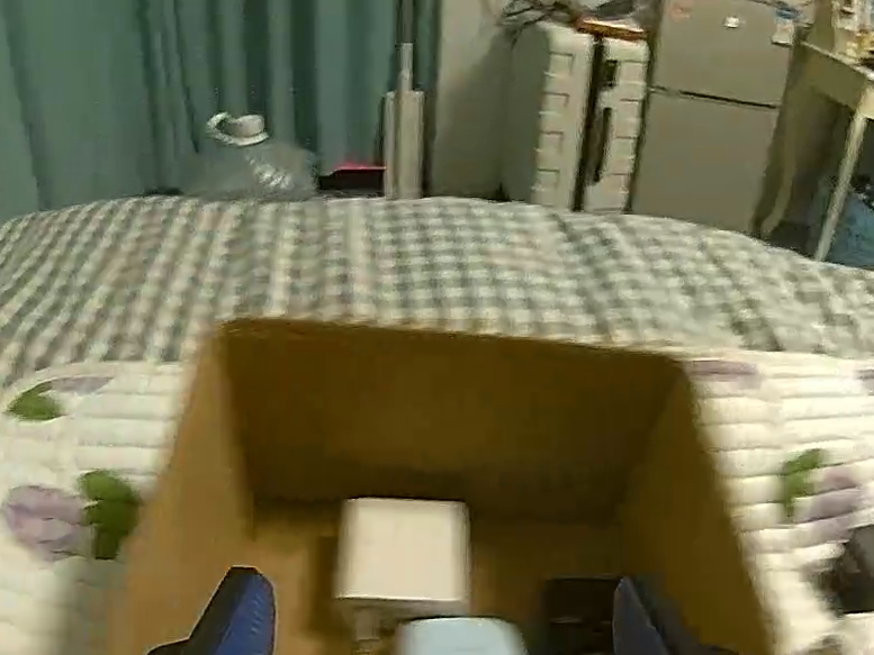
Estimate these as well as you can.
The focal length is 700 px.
Would nudging the camera leftward bring the fridge located at (710, 110) closer to the middle of the view?
No
If the camera pans steadily, which direction, right or left, makes the open cardboard box located at (209, 425) drop out of view soonest?
Right
Suppose a fan blew on the open cardboard box located at (209, 425) from the side that faces the centre of the picture. Which way would it get pushed, left or right?
Left
If this photo were printed and then turned round through a full circle, which side would the fridge located at (710, 110) be on, right or left?
Right
